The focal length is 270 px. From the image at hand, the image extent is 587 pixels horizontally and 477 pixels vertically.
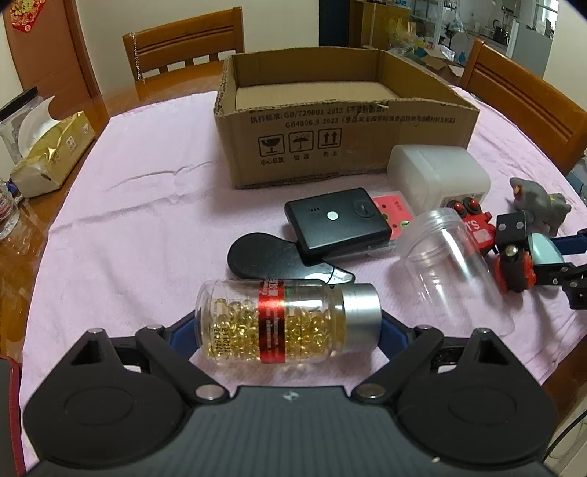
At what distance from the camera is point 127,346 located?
0.269 feet

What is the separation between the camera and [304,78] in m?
0.378

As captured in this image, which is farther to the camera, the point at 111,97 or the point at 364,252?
the point at 111,97

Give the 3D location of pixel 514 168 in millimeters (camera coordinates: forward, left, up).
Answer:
(266, -303, 106)

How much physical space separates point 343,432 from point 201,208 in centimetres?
21.4

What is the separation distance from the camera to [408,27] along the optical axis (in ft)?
8.555

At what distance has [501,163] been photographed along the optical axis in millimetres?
273

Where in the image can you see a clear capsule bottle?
(286, 326)

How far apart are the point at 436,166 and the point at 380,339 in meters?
0.155

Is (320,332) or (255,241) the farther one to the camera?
(255,241)

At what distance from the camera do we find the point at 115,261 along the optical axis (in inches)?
7.68

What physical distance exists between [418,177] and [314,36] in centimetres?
214.8

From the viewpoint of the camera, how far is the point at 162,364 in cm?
6.9

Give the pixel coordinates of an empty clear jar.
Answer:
(455, 267)

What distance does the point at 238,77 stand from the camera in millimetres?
358

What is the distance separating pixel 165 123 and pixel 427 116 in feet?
1.099

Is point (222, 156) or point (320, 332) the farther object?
point (222, 156)

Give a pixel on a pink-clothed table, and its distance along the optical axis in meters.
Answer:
[146,191], 0.245 meters

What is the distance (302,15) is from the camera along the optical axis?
4.908 ft

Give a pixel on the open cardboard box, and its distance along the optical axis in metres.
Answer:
(345,146), 0.220 metres

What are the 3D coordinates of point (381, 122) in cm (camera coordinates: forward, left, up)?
(20.3, -7.6, 10.5)
